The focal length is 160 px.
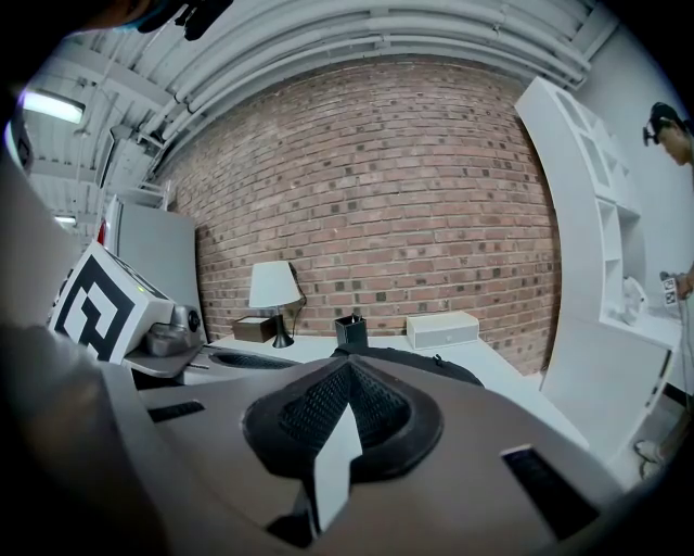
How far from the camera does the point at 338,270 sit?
0.731 meters

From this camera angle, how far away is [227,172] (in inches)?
33.55

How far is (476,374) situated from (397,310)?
39.6 centimetres

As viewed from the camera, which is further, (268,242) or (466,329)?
(268,242)

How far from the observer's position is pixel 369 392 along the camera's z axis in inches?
3.16

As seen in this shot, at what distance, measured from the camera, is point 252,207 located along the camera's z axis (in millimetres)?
813

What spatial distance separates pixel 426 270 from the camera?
2.150 feet

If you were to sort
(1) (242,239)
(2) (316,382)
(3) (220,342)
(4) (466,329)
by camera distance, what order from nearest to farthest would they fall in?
(2) (316,382)
(4) (466,329)
(3) (220,342)
(1) (242,239)

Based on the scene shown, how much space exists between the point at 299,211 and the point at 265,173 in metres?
0.359

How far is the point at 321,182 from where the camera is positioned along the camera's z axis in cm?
72.3

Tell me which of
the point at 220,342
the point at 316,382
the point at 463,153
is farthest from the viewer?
the point at 220,342

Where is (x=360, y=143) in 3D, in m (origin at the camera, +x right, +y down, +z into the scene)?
(0.060, -0.643, 0.674)

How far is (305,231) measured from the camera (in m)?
0.752

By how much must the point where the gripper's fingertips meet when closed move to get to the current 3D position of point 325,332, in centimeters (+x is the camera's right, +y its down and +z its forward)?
(-10.1, 22.4, 65.5)

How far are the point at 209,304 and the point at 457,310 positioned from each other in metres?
1.477

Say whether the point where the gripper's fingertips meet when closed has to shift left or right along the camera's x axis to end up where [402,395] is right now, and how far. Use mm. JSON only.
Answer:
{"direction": "right", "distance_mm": 31}

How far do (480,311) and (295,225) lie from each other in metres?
0.958

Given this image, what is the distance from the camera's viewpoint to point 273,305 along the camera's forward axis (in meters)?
0.592

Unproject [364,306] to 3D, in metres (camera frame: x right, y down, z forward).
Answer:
(0.074, 0.139, 0.717)

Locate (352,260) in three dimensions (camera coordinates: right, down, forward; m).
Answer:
(0.021, -0.068, 0.716)

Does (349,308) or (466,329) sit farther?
(349,308)

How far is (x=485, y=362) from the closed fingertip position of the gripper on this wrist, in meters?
0.528

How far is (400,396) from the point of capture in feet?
0.199

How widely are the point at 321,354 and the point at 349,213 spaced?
0.600 metres

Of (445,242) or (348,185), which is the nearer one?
(445,242)

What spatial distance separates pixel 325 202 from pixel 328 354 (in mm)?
655

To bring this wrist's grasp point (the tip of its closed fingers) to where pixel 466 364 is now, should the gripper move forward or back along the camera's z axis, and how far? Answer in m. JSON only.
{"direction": "forward", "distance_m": 0.279}
